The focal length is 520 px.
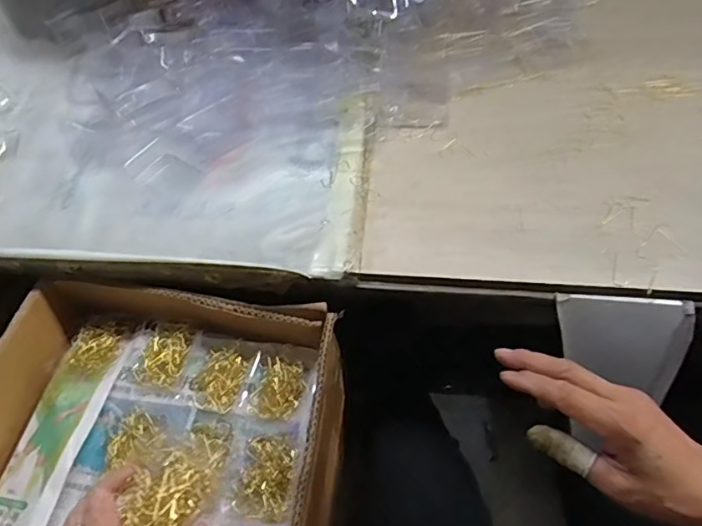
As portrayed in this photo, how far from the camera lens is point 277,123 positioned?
60.1 centimetres

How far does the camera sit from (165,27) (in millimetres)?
621

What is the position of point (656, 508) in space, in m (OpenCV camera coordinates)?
(0.187, 0.150, 0.322)

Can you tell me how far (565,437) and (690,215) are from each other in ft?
0.969

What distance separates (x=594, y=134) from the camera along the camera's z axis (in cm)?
57.6

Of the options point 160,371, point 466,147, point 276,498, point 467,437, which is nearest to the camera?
point 276,498

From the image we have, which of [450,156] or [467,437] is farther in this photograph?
[467,437]

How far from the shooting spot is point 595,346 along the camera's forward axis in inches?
19.33

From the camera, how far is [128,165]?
0.558 m

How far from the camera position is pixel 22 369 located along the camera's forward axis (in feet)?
1.650

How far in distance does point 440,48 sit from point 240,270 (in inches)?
14.98

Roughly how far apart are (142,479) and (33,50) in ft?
2.059

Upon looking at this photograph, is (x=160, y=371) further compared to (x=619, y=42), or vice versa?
(x=619, y=42)

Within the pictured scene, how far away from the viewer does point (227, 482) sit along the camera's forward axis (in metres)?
0.458

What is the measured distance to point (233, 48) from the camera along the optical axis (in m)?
0.589

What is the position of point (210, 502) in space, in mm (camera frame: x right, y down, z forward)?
(-123, 209, 449)

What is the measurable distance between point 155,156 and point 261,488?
1.186 ft

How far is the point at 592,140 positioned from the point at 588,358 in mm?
240

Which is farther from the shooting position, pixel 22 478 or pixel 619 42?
pixel 619 42

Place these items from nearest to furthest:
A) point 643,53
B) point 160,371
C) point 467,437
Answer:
point 160,371 → point 643,53 → point 467,437

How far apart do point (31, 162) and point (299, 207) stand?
31.1 cm

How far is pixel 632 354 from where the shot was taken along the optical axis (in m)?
0.492

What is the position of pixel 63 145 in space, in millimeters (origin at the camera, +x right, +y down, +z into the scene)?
(-329, -134, 585)
